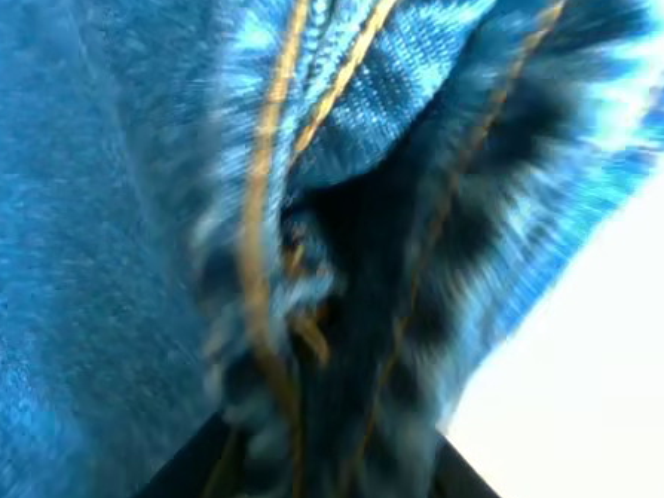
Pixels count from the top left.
depth from camera for the spot at (645,314)
(a) 67.2 centimeters (b) 14.1 centimeters (c) 30.8 centimeters (d) 146.6 centimeters
c
Camera-to-spot at (507,482) range?
(a) 148.9 centimeters (b) 71.5 centimeters (c) 34.4 centimeters (d) 16.5 centimeters
c
Is the spot at (626,351) out past 69 centimeters from the camera?
(a) No (b) Yes
a
